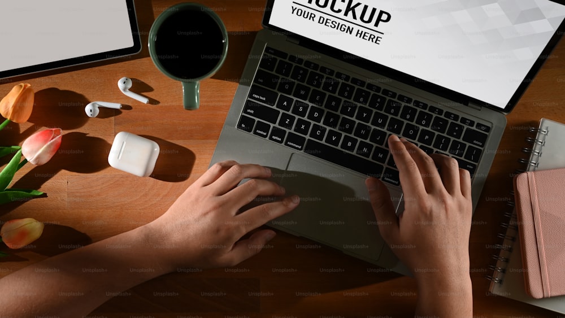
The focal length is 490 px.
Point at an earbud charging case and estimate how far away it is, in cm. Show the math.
Location: (133, 154)
Endpoints: (112, 147), (156, 161)
Span in pixels = sqrt((156 - 112)**2 + (161 - 147)**2) = 46 px
Physical span ~ 5.2 cm
Depth = focal length * physical span / span in pixels = 490 * 5.2 / 46 = 55.4 cm
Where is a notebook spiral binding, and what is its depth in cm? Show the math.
Location: (511, 216)
Endpoints: (492, 283), (539, 128)
Span in pixels = sqrt((539 - 492)**2 + (283 - 128)**2) = 162 px
Physical span ~ 19.0 cm
Depth = focal length * physical span / span in pixels = 490 * 19.0 / 162 = 57.5 cm
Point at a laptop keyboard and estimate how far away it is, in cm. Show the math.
Location: (351, 118)
Endpoints: (249, 94), (481, 148)
Span in pixels = sqrt((481 - 249)**2 + (148 - 94)**2) = 238 px
Physical span ~ 27.1 cm
Depth = focal length * physical span / span in pixels = 490 * 27.1 / 238 = 55.8 cm
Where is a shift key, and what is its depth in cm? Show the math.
Location: (261, 112)
Endpoints: (244, 106), (278, 117)
Span in pixels = sqrt((278 - 244)**2 + (117 - 106)**2) = 36 px
Physical span ~ 4.0 cm
Depth = focal length * physical span / span in pixels = 490 * 4.0 / 36 = 54.4 cm
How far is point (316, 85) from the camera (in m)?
0.554
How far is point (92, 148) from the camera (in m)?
0.571
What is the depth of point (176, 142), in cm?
57.4
